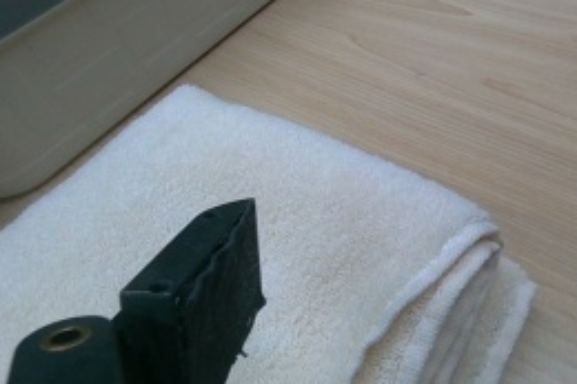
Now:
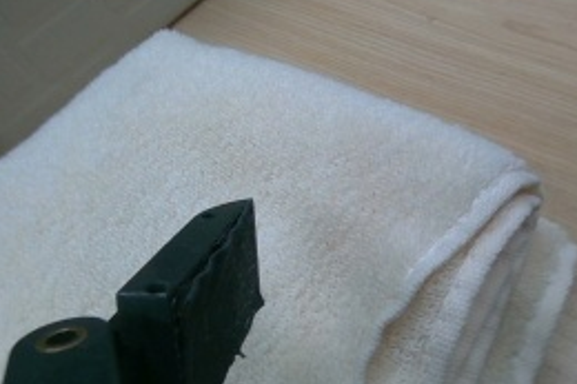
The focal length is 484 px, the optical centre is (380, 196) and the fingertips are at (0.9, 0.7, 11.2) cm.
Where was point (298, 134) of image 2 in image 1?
[300, 184]
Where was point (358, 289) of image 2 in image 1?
[347, 317]
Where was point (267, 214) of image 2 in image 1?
[273, 251]
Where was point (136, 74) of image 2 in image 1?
[163, 126]
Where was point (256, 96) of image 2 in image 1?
[266, 150]
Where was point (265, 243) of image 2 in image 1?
[269, 275]
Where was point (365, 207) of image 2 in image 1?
[354, 248]
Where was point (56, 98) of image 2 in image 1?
[82, 138]
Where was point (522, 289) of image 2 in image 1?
[484, 319]
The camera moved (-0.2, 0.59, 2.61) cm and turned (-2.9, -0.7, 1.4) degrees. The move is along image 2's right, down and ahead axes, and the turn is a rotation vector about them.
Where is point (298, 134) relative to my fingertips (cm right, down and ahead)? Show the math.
Match in image 1: (300, 184)
Lens distortion: small
With the camera's turn undone = (300, 184) rotated by (2.9, 0.7, -1.4) degrees = (305, 161)
Parallax in y = 161 − 134 = 27 px
Pixels from centre = 161 − 196 = -35 px
Depth = (focal length × move down − pixels from centre × move ahead) / parallax = (484 × 0.59 − (-35) × 2.61) / 27 = (285.56 − (-91.35)) / 27 = 376.91 / 27 = 14.0 cm
Right of the camera = (x − centre x) × depth / focal length = (298 − 380) × 14.0 / 484 = -2.4 cm
Down from the camera = (y − centre y) × depth / focal length = (134 − 196) × 14.0 / 484 = -1.8 cm
From the fingertips = (right, down, depth) − fingertips = (-2.4, -1.8, 14.0) − (0.9, 0.7, 11.2) = (-3.3, -2.5, 2.8) cm
Is that point where the fingertips would close? no
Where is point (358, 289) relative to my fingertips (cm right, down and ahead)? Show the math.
Match in image 1: (347, 317)
Lens distortion: small
With the camera's turn undone = (347, 317) rotated by (2.9, 0.7, -1.4) degrees = (356, 292)
Parallax in y = 292 − 289 = 3 px, too small to triangulate
Estimated depth ≈ 11.3 cm
Right of the camera = (x − centre x) × depth / focal length = (358 − 380) × 11.3 / 484 = -0.5 cm
Down from the camera = (y − centre y) × depth / focal length = (289 − 196) × 11.3 / 484 = 2.2 cm
From the fingertips = (right, down, depth) − fingertips = (-0.5, 2.2, 11.3) − (0.9, 0.7, 11.2) = (-1.4, 1.5, 0.1) cm
Is that point where the fingertips would close? maybe
